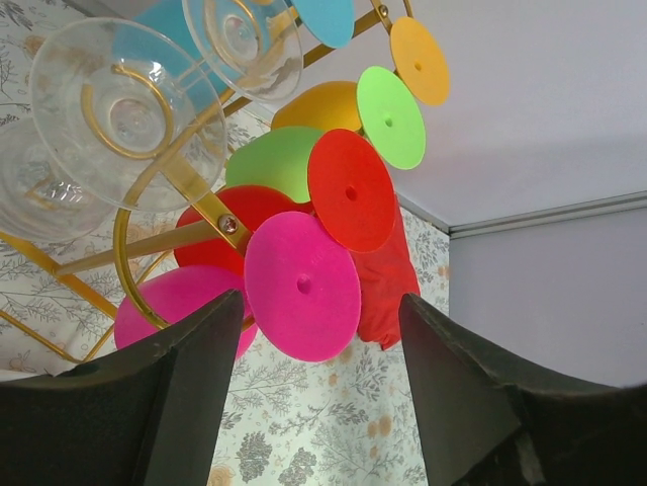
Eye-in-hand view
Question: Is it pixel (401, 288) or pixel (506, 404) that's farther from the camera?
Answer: pixel (401, 288)

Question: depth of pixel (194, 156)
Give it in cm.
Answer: 16.1 cm

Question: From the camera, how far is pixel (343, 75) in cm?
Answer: 56.5 cm

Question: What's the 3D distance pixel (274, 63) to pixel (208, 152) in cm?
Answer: 6.5 cm

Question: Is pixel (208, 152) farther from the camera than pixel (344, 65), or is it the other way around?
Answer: pixel (344, 65)

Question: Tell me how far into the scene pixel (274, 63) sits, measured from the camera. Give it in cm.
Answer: 19.5 cm

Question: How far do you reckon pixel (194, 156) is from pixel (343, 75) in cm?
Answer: 46.3 cm

